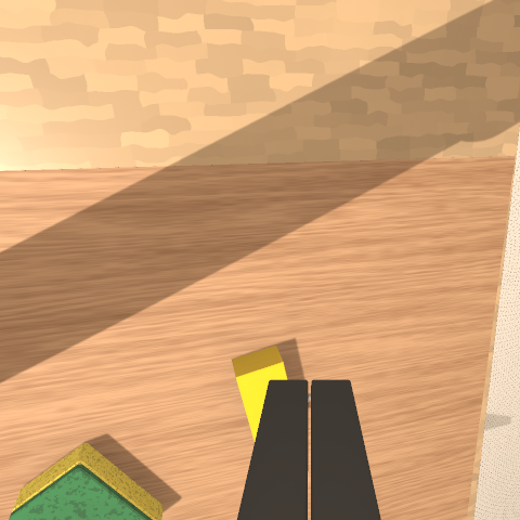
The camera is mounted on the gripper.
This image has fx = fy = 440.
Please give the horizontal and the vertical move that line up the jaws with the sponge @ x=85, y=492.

163 mm to the left and 196 mm down.

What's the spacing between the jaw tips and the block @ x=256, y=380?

244 mm.

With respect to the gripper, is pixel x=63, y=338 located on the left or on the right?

Left.

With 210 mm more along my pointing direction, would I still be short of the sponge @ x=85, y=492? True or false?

False.

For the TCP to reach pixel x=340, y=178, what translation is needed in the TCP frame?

23 mm to the right, 15 mm up and 255 mm forward.

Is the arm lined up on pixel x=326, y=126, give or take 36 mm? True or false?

False.

